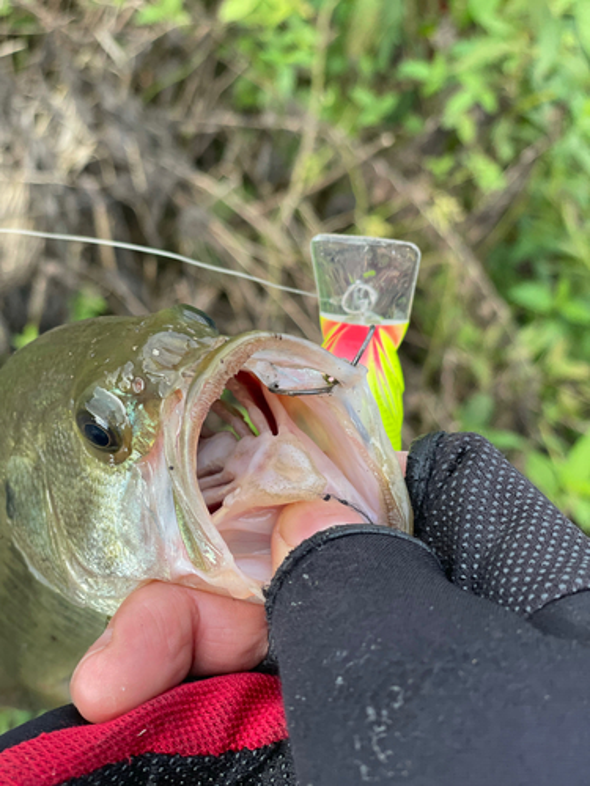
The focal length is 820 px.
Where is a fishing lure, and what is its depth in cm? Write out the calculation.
Position in the image: (368, 310)
Edge pixels: (353, 236), (395, 448)
Size in pixels = √((395 - 353)² + (448 - 236)²) = 216 px
True size ≈ 4.4 cm
Distance = focal length · true size / size in pixels = 820 · 4.4 / 216 = 16.7 cm
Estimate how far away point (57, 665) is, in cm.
16.3
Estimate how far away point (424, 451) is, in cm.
13.6
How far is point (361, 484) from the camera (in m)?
0.127
